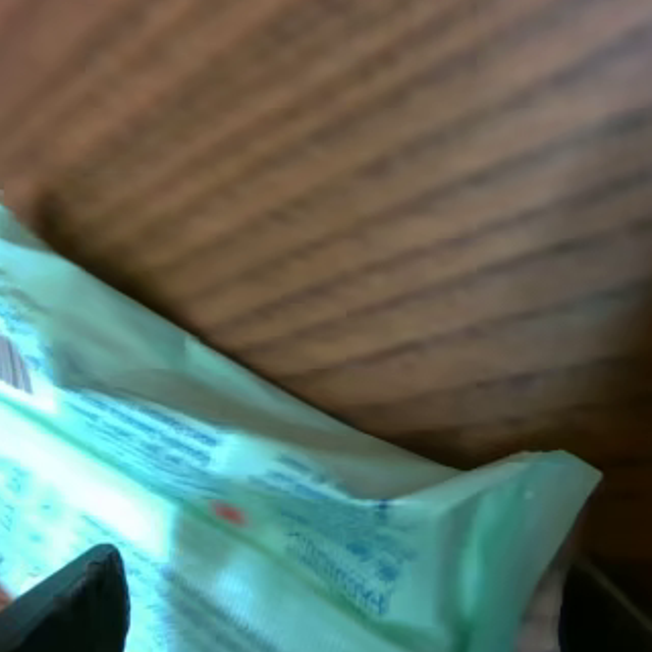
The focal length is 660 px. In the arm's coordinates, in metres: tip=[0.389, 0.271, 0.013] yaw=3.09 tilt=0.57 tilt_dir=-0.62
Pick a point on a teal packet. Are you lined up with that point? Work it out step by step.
Teal packet: at (335, 559)
Where the gripper would land: (348, 575)
Gap right in the image ~ -0.002 m
Gap up in the image ~ 0.002 m
Image right, in the arm's axes = (cos(yaw), sin(yaw)) = (cos(3.09), sin(3.09)) = (-0.999, 0.052)
Image up, in the arm's axes = (-sin(yaw), cos(yaw)) = (-0.052, -0.999)
Move = gap right * image right + gap up * image up = -0.002 * (-0.999, 0.052) + 0.002 * (-0.052, -0.999) = (0.002, -0.002) m
Target = tip + move = (0.389, 0.271) + (0.002, -0.002) = (0.391, 0.269) m
Distance to move = sqrt(0.002**2 + (-0.002)**2) = 0.003 m
Lined up (within 0.02 m)? 0.003 < 0.02, so yes
